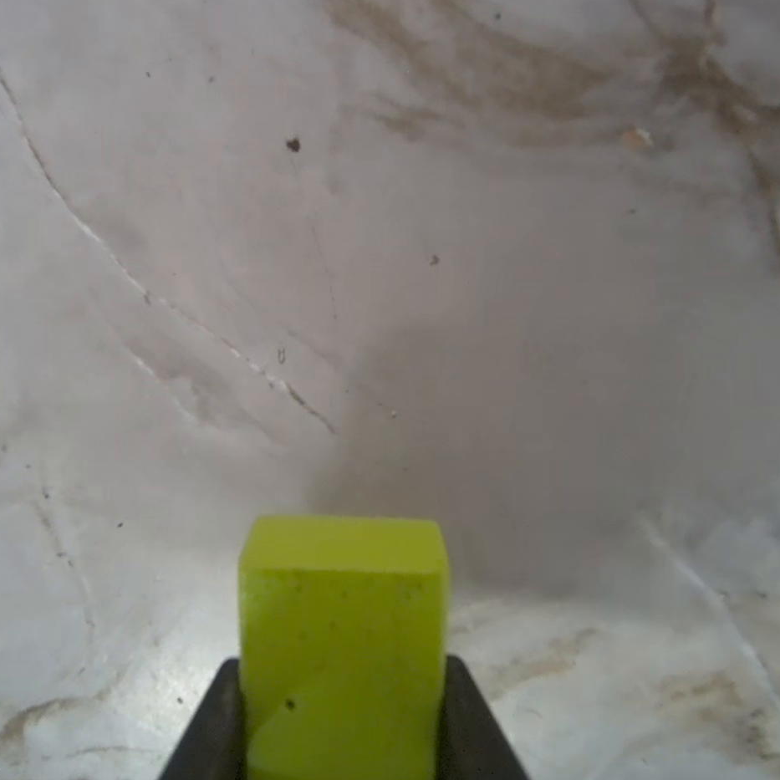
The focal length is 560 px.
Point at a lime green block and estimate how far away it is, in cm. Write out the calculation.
Pixel: (341, 583)
Opposite edges: (244, 695), (440, 695)
Apparent size = 440 - 244 = 196 px
Physical size ≈ 2.8 cm
Distance from the camera = focal length × physical size / apparent size = 560 × 2.8 / 196 = 8.0 cm
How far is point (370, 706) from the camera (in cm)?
7.9
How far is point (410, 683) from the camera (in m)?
0.078
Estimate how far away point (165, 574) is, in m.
0.121
